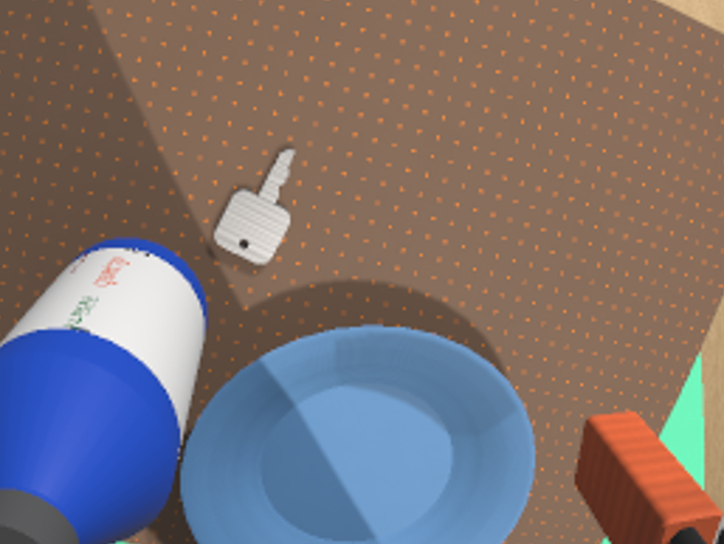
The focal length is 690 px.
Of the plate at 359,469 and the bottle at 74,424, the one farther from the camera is the plate.
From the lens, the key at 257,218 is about 10.6 in away.
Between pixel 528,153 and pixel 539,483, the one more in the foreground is pixel 528,153.
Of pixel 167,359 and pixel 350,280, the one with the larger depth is pixel 350,280.
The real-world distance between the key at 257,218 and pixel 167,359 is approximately 3.4 in.
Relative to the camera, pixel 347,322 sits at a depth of 11.5 in.
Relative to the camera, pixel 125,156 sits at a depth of 10.2 in.
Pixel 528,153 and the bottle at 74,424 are 8.1 in apart.
